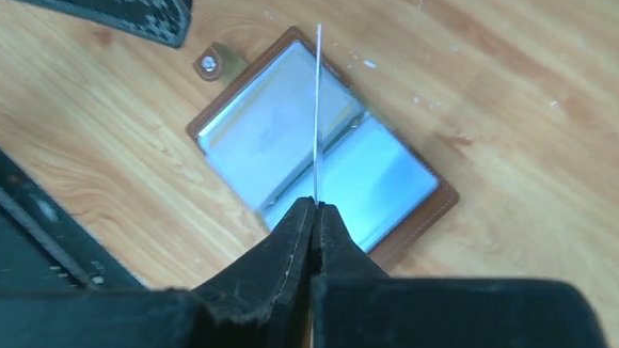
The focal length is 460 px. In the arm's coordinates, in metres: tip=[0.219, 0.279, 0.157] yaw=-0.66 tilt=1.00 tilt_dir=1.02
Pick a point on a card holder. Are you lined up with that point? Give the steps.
Card holder: pixel (390, 192)
Spot straight below the gripper: (362, 210)
Error right in the picture ≈ 0.016 m
Error up in the picture ≈ 0.010 m
Picture right, in the arm's axes = (cos(yaw), sin(yaw)) = (cos(-0.66), sin(-0.66)) = (0.790, -0.613)
Picture up, in the arm's axes = (-sin(yaw), cos(yaw)) = (0.613, 0.790)
Move = error right × picture right + error up × picture up = 0.016 × (0.790, -0.613) + 0.010 × (0.613, 0.790) = (0.019, -0.002) m
Goal = tip + move = (0.219, 0.279) + (0.019, -0.002) = (0.238, 0.277) m
Length of the move = √(0.019² + (-0.002)²) = 0.019 m
Lined up (within 0.02 m)? 0.019 < 0.02, so yes
